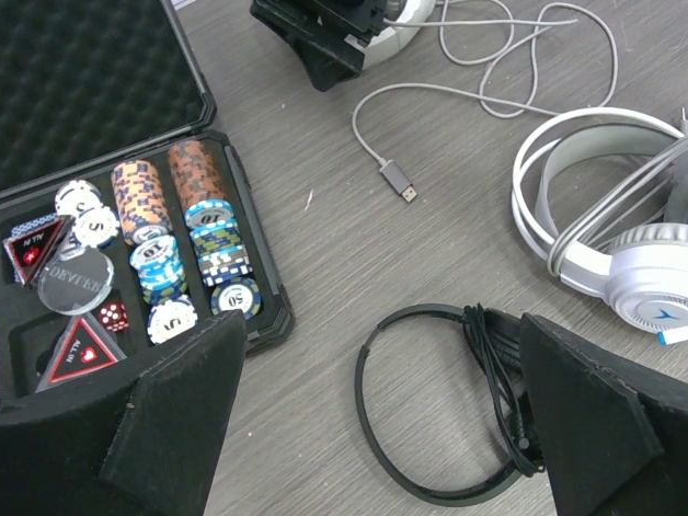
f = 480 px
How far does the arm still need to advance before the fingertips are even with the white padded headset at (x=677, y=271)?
Something like 5.0 inches.
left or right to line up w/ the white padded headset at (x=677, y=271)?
That's right.
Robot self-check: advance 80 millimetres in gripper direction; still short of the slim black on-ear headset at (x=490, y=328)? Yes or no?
Yes.
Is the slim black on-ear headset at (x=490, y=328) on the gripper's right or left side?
Right for the slim black on-ear headset at (x=490, y=328).
